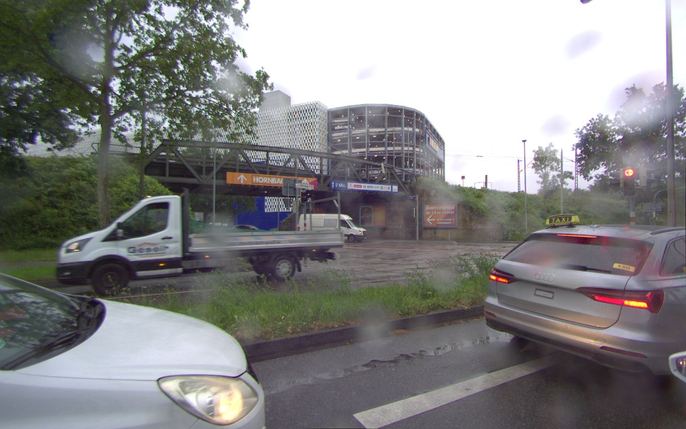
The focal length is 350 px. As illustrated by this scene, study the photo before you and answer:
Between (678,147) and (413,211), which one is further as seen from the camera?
(678,147)

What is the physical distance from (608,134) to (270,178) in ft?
171

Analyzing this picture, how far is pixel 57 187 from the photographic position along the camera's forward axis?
22.3 metres

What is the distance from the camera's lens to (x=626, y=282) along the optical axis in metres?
2.99

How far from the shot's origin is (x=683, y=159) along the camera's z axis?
5018cm

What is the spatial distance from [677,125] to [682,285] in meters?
70.1

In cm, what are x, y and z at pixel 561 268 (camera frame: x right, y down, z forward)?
(207, 47, 337)

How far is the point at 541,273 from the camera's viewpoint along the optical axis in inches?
139

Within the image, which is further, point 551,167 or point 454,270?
point 551,167

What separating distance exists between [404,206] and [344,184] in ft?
28.2

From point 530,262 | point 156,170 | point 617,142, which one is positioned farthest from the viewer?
point 617,142

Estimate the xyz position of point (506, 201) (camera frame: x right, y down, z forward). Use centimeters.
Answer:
(2078, -193, 4543)

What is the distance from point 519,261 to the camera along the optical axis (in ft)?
12.2

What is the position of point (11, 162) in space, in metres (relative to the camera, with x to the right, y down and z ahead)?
(-15.25, -2.38, 16.08)

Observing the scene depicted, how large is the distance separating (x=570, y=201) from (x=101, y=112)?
203 feet

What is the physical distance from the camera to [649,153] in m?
52.3

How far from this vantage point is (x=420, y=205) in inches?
1624

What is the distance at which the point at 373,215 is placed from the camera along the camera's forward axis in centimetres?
4353

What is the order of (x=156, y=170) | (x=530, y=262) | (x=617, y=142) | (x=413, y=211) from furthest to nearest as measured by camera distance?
(x=617, y=142), (x=413, y=211), (x=156, y=170), (x=530, y=262)

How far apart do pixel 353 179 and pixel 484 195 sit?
16.7m

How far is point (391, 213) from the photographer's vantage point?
4285cm

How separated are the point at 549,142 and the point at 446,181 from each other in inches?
647

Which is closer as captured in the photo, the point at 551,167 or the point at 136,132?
the point at 136,132
